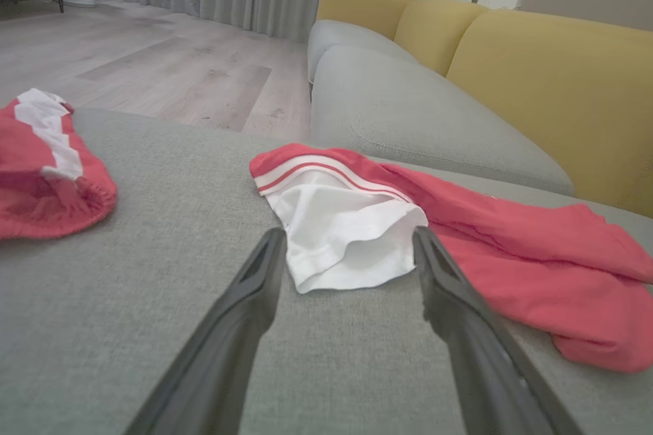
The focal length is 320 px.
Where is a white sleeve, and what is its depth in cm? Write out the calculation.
Position in the image: (340, 236)
Opposite edges: (323, 154), (374, 287)
Apparent span = sqrt((374 - 323)^2 + (287 - 154)^2) = 142 px
True span: about 11.3 cm
Distance = focal length * true span / apparent span = 320 * 11.3 / 142 = 25.5 cm
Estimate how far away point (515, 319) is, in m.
0.22
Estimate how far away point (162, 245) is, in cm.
20.9
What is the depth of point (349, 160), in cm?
27.5
